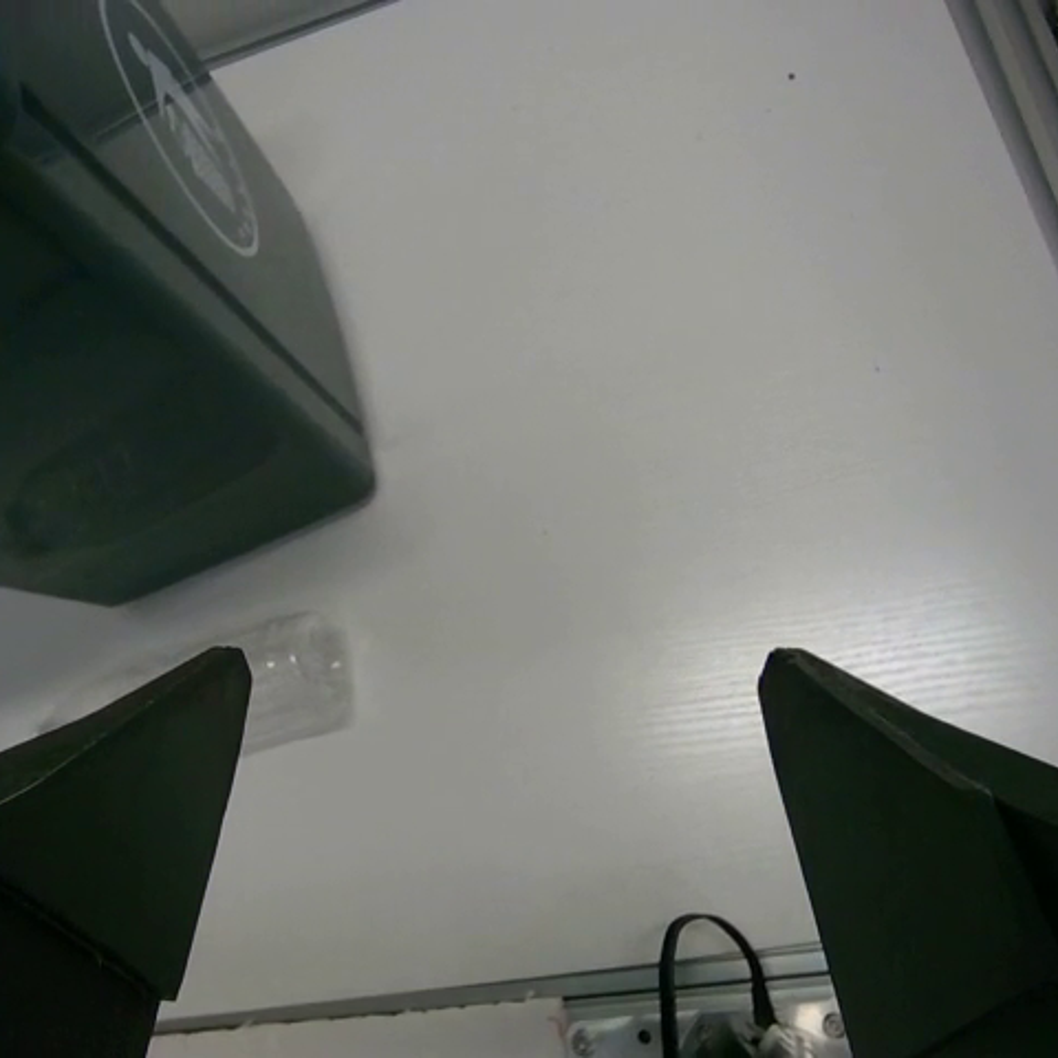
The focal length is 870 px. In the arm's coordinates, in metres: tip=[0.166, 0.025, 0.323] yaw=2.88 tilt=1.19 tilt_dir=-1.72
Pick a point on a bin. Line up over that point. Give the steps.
Bin: at (76, 380)
Spot straight below the gripper: (682, 769)
Error right in the picture ≈ -0.202 m
Error up in the picture ≈ 0.139 m
Picture right, in the arm's axes = (cos(yaw), sin(yaw)) = (cos(2.88), sin(2.88)) = (-0.966, 0.259)
Picture up, in the arm's axes = (-sin(yaw), cos(yaw)) = (-0.259, -0.966)
Move = error right × picture right + error up × picture up = -0.202 × (-0.966, 0.259) + 0.139 × (-0.259, -0.966) = (0.159, -0.187) m
New position = tip + move = (0.166, 0.025) + (0.159, -0.187) = (0.325, -0.162) m
Distance to move = √(0.159² + (-0.187)²) = 0.245 m
Lined up to begin with (within 0.02 m)? 0.245 ≥ 0.02, so no
